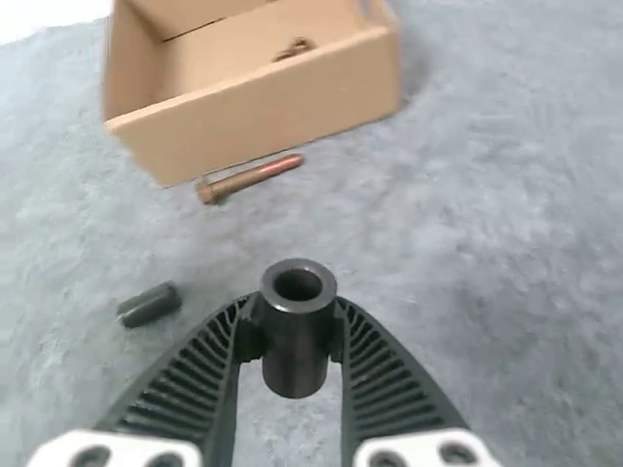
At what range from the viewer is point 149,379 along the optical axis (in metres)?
0.090

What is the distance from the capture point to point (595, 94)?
28.3cm

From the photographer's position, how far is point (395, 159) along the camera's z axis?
29.5 cm

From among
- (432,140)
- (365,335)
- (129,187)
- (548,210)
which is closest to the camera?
(365,335)

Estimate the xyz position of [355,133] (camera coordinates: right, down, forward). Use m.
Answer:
(0.025, -0.072, 0.314)

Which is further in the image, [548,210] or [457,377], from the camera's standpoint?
[548,210]

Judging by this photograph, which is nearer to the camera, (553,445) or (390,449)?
(390,449)

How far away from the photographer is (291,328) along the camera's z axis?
112 millimetres

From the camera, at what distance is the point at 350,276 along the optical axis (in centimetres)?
26.0

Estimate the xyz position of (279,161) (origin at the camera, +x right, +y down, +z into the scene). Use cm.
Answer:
(-2.9, -5.0, 30.5)

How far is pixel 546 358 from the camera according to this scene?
216 millimetres

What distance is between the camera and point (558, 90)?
29.1 cm

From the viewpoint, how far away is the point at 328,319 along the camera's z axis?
0.116m

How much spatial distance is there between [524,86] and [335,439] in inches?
10.00

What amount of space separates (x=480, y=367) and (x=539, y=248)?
75 mm

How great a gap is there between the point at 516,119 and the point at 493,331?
0.473 ft

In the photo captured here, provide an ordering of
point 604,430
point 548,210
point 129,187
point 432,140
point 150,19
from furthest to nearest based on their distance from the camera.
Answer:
point 150,19, point 129,187, point 432,140, point 548,210, point 604,430

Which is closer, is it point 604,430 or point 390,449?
point 390,449

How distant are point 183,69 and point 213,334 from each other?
0.346 metres

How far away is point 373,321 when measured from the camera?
0.377 feet

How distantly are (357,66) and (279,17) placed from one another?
169 mm

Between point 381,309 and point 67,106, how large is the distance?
0.356m

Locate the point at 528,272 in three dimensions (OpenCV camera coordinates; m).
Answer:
(0.112, 0.021, 0.238)
